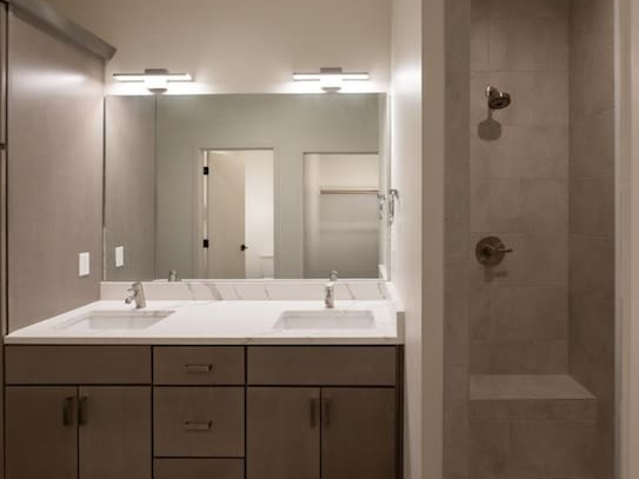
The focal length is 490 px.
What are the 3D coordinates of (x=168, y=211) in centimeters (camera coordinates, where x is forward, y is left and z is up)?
(277, 83, 16)

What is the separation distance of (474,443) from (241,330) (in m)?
1.30

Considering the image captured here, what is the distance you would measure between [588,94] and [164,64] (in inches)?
88.2

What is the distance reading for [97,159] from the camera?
2.67 meters

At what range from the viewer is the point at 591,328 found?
2433mm

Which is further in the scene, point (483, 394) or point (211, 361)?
point (483, 394)

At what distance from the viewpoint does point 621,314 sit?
41 cm

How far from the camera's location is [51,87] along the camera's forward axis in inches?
87.9

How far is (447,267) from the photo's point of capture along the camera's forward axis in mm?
1482

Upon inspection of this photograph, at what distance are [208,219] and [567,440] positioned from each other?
7.05 feet

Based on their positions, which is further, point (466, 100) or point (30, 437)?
point (30, 437)

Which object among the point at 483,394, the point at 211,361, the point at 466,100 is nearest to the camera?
the point at 466,100

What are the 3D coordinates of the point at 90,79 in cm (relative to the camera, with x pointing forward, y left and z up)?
(257, 117, 82)

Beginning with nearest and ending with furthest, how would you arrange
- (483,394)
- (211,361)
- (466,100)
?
(466,100) → (211,361) → (483,394)

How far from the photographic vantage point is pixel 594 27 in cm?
240

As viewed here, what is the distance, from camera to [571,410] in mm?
2355

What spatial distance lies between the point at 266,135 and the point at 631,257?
2.47m

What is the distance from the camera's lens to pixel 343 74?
2609 millimetres

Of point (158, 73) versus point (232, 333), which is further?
point (158, 73)

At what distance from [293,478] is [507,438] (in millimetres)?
1105

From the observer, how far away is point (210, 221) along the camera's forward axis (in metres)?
2.75

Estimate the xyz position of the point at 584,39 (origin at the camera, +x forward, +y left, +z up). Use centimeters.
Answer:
(250, -137, 104)

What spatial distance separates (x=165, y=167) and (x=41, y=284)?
892 mm
